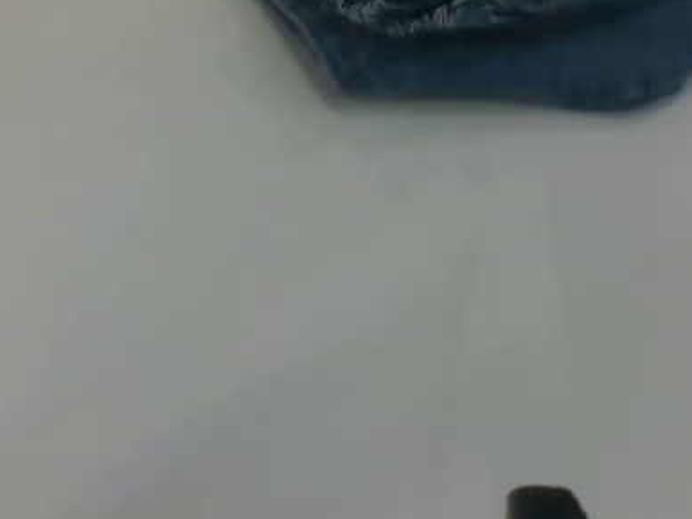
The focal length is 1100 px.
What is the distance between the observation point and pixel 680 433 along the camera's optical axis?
420 mm

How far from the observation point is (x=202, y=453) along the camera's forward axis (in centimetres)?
42.8

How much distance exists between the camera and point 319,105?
50.0 cm

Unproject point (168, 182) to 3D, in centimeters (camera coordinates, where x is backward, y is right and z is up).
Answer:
(-48.6, -7.7, 3.4)

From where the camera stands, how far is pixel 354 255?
0.46 meters

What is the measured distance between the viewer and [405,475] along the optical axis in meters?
0.42

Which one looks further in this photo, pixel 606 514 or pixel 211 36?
pixel 211 36

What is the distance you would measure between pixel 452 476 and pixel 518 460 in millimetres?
27

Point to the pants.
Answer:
(658, 42)

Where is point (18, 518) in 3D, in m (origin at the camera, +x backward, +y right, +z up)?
(-0.421, -0.124, -0.099)

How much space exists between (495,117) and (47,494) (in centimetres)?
24.6

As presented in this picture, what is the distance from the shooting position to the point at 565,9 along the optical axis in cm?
49.4

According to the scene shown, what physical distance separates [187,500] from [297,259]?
11.0 cm

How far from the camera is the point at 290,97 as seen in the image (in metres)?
0.50

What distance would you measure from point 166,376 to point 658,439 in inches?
7.72

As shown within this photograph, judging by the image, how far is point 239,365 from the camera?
44.5cm
